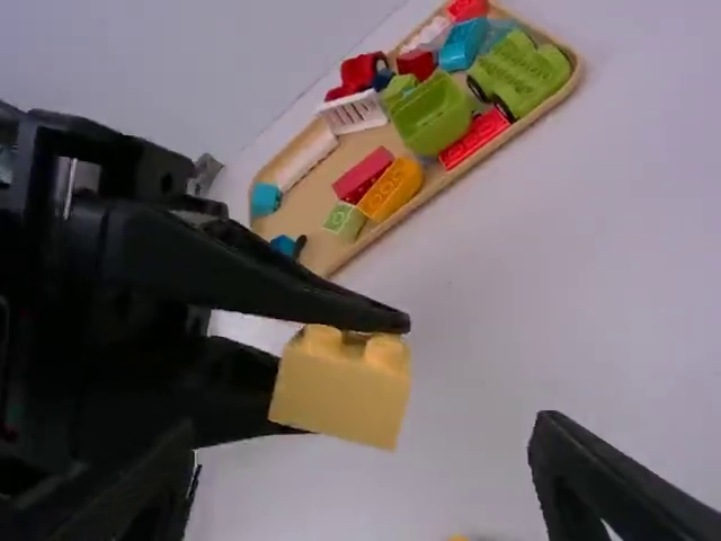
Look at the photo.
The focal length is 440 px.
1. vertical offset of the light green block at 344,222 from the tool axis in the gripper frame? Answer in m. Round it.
Shift 0.07 meters down.
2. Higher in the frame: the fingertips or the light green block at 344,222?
In the frame, the light green block at 344,222 appears higher than the fingertips.
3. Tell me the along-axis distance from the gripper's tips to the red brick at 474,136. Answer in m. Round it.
Roughly 0.33 meters ahead of the tips.
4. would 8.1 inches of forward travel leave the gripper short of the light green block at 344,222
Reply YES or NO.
YES.
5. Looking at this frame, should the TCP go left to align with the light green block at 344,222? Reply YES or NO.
YES.
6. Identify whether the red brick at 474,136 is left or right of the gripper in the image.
Right for the red brick at 474,136.
